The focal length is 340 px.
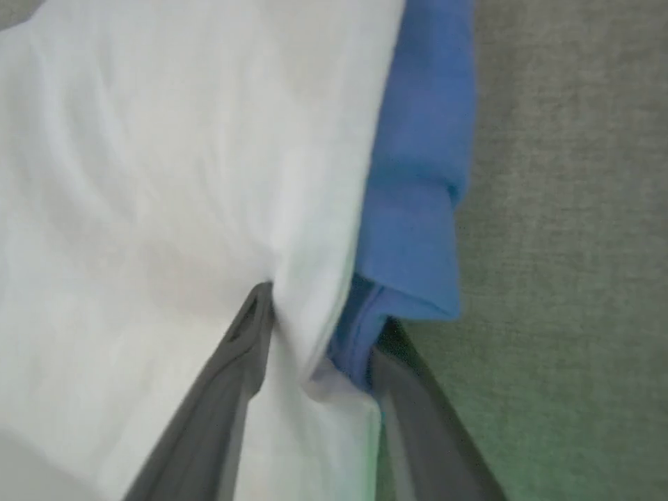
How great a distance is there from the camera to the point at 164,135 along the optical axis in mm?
123

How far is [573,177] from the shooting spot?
83 mm

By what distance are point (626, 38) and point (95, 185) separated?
174mm

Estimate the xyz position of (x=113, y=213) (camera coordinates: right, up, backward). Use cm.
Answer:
(-8.7, 1.5, -12.9)

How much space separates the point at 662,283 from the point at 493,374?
42mm

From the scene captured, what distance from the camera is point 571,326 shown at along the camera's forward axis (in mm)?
82

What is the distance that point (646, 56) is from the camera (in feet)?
0.261

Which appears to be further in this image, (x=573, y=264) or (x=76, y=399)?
(x=76, y=399)

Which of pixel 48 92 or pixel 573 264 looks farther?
pixel 48 92

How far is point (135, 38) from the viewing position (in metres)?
0.126

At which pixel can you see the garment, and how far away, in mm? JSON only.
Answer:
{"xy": [83, 209], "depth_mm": 133}

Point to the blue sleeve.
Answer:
(424, 174)

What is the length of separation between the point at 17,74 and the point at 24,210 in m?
0.062

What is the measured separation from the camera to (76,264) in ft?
0.437

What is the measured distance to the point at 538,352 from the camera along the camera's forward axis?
3.30 inches

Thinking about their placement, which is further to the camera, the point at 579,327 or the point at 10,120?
the point at 10,120

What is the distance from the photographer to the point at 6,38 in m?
0.146

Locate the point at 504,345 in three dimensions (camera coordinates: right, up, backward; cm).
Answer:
(4.2, -2.3, -8.6)
